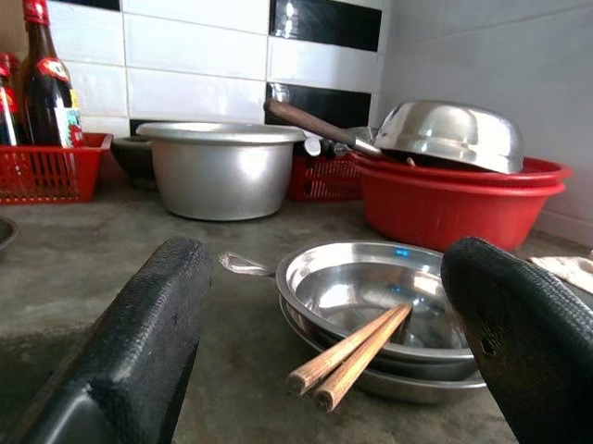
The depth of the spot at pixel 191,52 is 75 cm.
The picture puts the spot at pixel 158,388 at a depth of 6 cm.
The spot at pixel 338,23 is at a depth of 84 cm.
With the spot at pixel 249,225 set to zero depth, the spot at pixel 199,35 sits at 23 cm.
